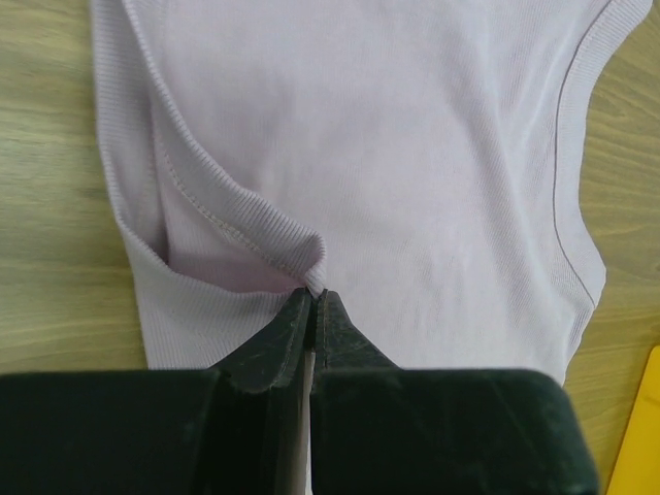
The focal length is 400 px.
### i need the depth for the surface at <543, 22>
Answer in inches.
9 in

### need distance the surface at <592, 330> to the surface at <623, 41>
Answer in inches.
8 in

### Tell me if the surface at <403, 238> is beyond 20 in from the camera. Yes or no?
no

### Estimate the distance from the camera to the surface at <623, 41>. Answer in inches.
10 in

